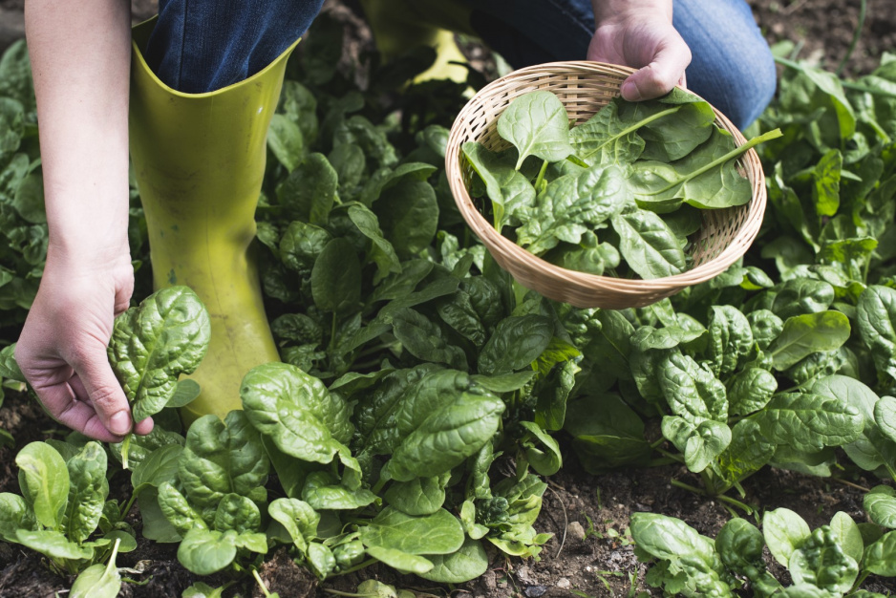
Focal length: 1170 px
(1) What's the depth to the muddy boot @ column 207, row 210? No need to be exact.
Solution: 95 cm
